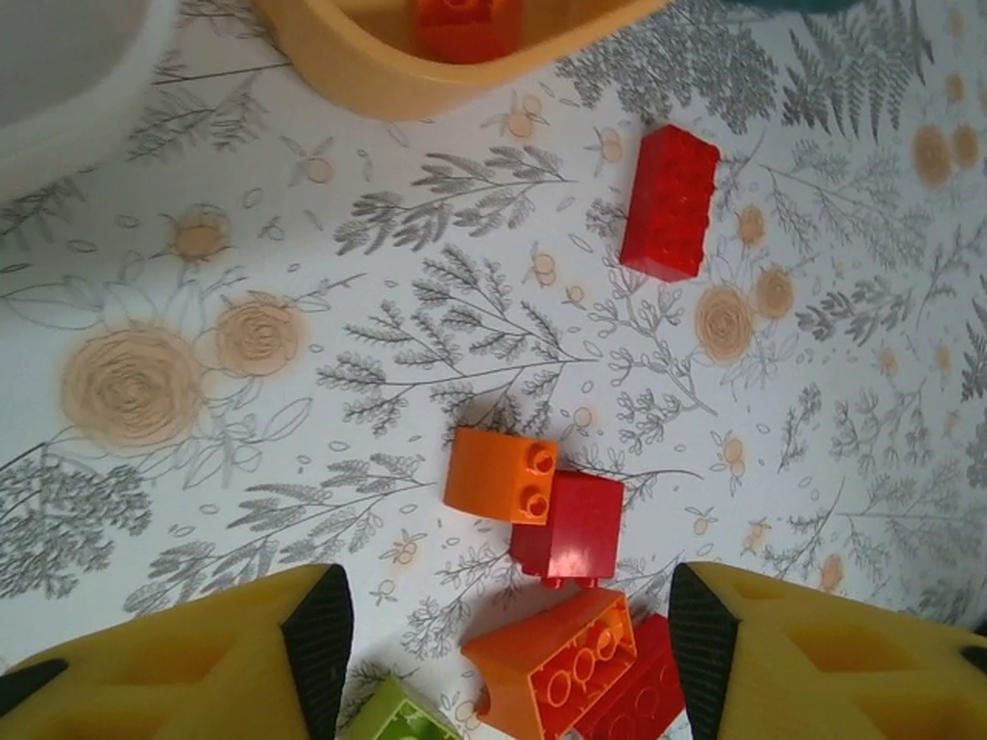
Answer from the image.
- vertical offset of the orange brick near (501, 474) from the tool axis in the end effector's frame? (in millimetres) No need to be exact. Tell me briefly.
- Shift 58mm down.
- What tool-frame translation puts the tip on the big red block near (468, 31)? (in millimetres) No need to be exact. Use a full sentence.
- For the tool tip to get to the big red block near (468, 31), move it 14mm to the left, 88mm up and 179mm forward.
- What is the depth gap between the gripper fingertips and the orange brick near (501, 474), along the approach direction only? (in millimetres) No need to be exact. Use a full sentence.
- Along the tool axis, the orange brick near (501, 474) sits beyond the tool tip by 112mm.
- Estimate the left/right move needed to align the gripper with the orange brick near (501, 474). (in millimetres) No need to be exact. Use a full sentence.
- The side offset from the fingertips to the orange brick near (501, 474) works out to 1mm to the left.
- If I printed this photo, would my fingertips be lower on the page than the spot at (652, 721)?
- No.
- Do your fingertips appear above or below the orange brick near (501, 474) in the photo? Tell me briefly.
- The fingertips appear below the orange brick near (501, 474) in the photo.
